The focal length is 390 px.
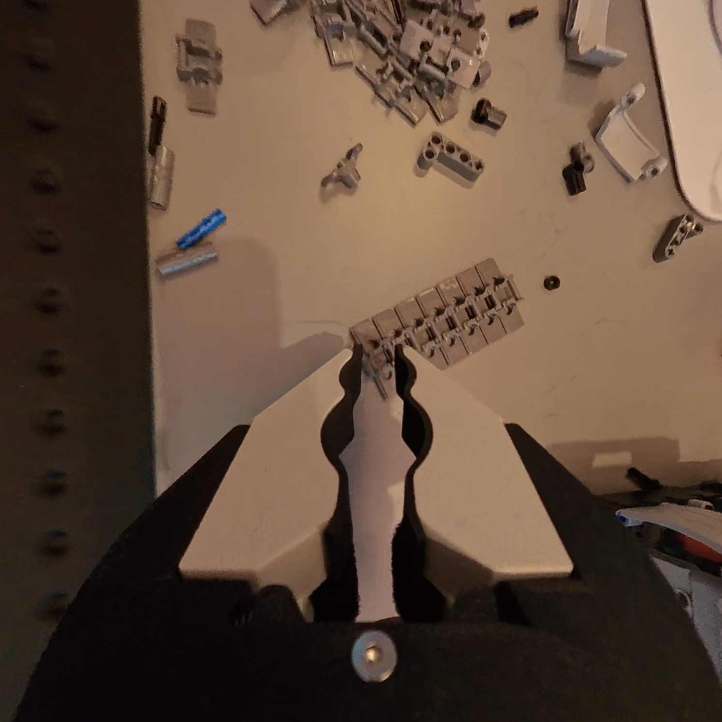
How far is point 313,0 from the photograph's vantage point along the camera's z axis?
0.192 meters

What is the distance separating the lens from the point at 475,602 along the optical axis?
0.181 feet

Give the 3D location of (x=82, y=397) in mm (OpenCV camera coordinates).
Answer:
(-101, 15, 147)

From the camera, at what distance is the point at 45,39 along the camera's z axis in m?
0.154

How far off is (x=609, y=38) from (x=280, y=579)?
31.2cm

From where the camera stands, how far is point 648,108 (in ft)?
0.748

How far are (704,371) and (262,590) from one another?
0.905 ft

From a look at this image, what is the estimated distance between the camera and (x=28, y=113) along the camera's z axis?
151mm

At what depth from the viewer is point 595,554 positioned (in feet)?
0.203

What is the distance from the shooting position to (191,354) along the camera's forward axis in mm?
173

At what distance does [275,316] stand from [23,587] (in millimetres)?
135

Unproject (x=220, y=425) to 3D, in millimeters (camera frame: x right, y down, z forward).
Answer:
(-61, 30, 173)

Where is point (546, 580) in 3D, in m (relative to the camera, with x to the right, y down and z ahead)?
(0.030, 0.036, 0.059)

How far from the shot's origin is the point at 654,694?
44 mm

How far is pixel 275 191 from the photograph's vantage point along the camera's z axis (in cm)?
18.6

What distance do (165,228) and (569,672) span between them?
195 millimetres
